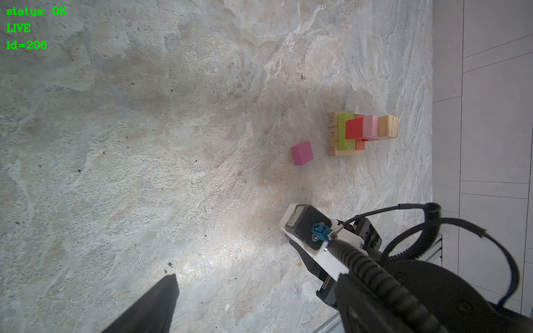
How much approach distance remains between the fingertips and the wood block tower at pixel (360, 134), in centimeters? 23.6 cm
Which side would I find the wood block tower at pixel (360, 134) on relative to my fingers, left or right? right
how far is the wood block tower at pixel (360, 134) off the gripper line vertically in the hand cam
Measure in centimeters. 1.1 cm up
